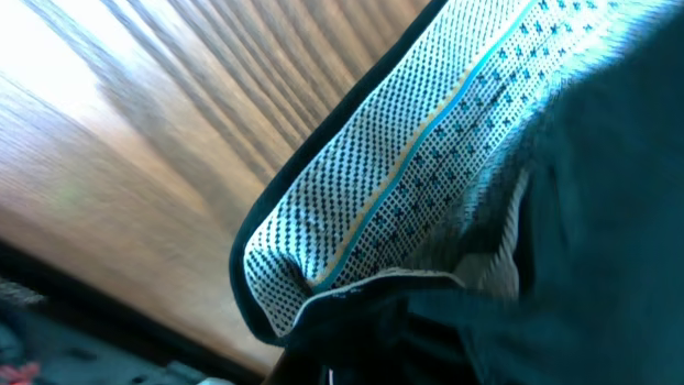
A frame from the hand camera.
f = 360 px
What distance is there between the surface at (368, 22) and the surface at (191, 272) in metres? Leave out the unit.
0.152

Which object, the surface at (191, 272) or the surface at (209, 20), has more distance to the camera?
surface at (191, 272)

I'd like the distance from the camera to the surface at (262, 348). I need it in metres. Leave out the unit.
0.234

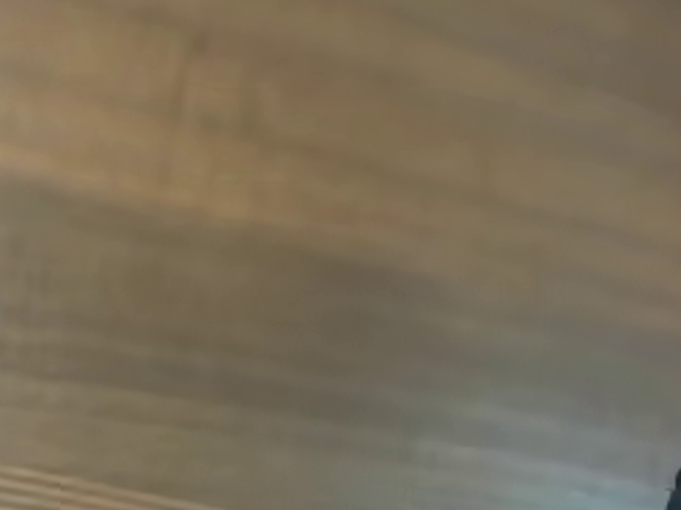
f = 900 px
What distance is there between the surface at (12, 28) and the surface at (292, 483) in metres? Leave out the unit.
0.237

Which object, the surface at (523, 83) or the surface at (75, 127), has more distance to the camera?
surface at (523, 83)

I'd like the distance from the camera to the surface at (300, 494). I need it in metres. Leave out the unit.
0.375

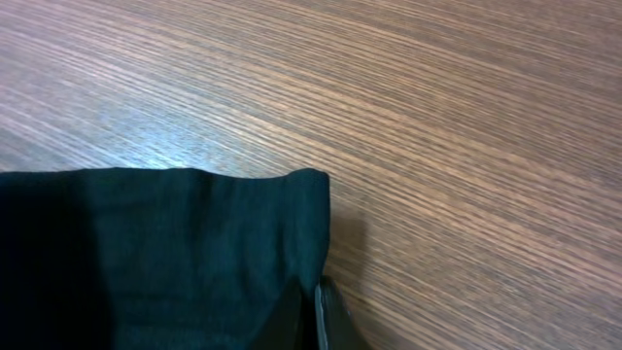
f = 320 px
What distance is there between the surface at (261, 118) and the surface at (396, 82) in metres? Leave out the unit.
0.061

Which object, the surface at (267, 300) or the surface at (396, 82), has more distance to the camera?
surface at (396, 82)

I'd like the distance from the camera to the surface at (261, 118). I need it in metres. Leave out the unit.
0.136

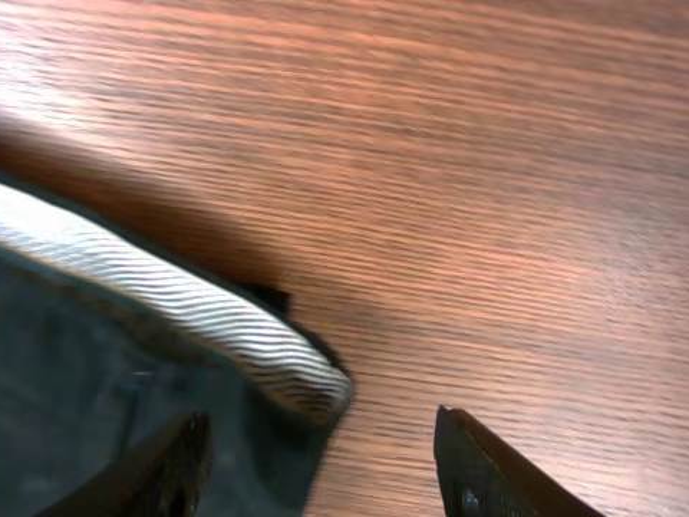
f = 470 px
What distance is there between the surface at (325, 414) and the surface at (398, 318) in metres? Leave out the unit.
0.040

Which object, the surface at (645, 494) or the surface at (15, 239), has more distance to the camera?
surface at (645, 494)

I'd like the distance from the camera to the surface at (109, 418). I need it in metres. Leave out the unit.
0.152

